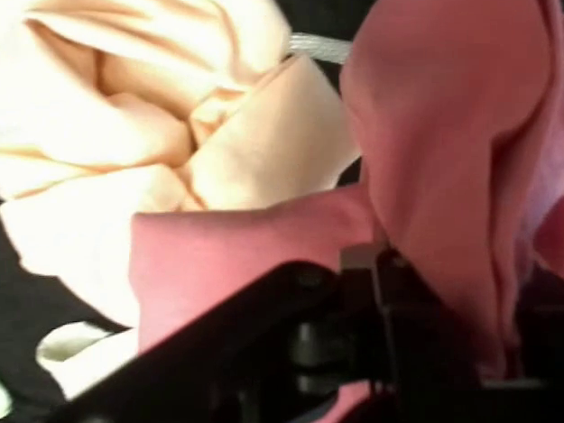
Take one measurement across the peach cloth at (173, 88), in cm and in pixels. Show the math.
Actual size ≈ 19.0 cm
Endpoints: (1, 197), (284, 19)
Apparent size = √((284 - 1)² + (197 - 19)²) = 334 px
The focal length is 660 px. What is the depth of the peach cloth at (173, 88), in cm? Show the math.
Distance = focal length × actual size / apparent size = 660 × 19.0 / 334 = 37.5 cm
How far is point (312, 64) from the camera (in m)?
0.364
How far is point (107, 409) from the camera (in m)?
0.087
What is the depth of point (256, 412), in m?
0.110
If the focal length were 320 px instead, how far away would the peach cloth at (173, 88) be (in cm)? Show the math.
Distance = focal length × actual size / apparent size = 320 × 19.0 / 334 = 18.2 cm
